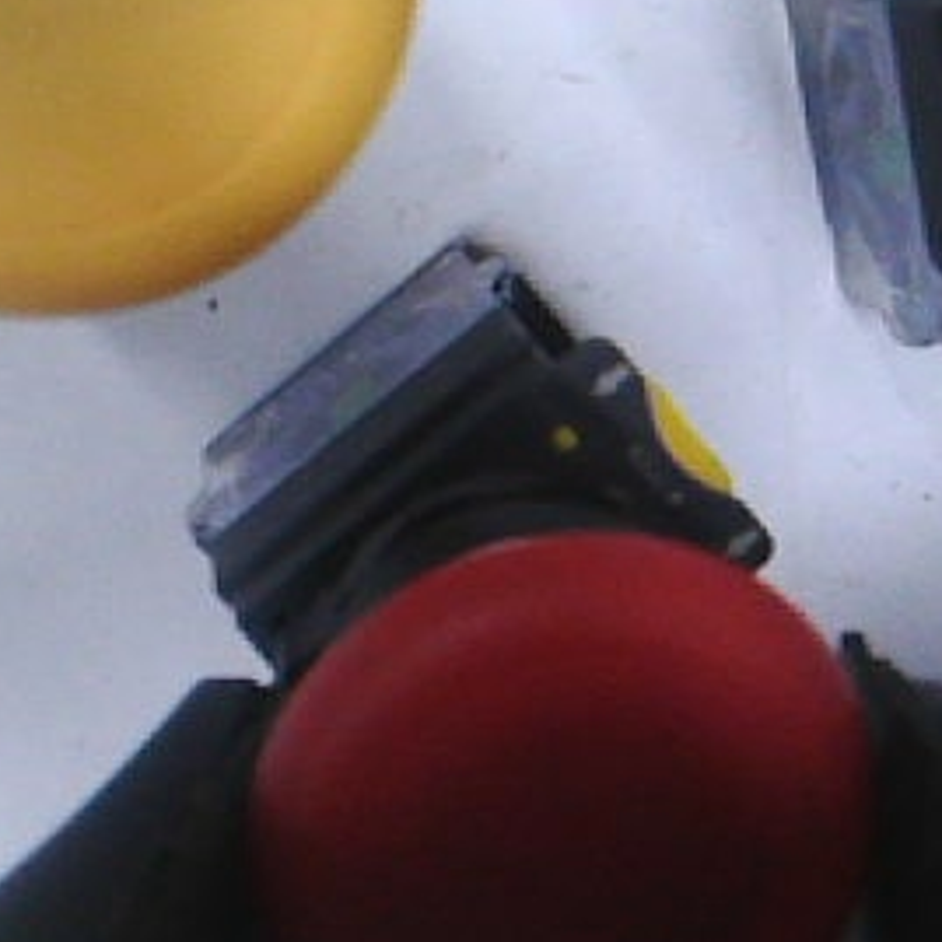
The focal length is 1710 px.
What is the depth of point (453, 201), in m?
0.167
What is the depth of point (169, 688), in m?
0.173
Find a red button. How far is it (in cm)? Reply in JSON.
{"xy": [565, 807], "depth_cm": 10.3}
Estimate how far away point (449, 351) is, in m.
0.138
